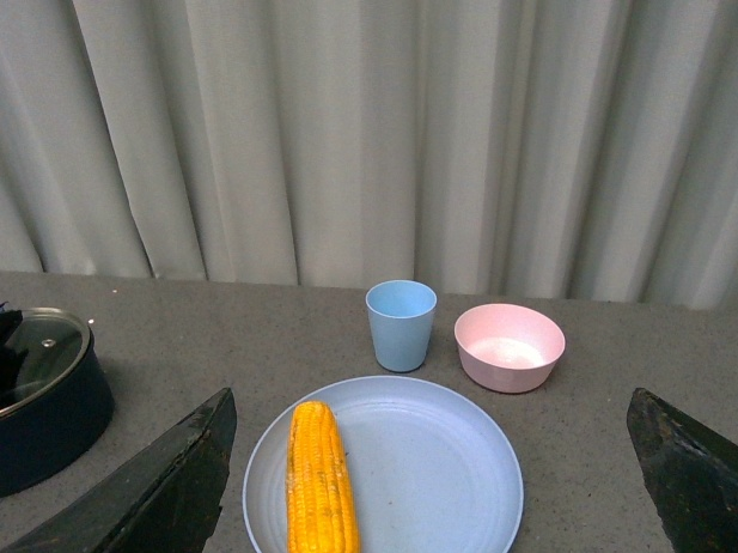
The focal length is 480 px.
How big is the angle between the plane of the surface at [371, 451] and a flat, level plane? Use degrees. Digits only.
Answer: 1
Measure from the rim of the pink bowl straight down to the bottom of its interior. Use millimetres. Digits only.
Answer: 42
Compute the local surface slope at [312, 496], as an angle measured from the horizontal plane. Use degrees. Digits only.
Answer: 6
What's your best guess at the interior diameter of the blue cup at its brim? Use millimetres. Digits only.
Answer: 74
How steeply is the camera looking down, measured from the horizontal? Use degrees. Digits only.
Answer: 29
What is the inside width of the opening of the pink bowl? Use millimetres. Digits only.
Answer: 108
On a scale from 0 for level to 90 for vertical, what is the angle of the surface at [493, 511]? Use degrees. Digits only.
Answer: 27
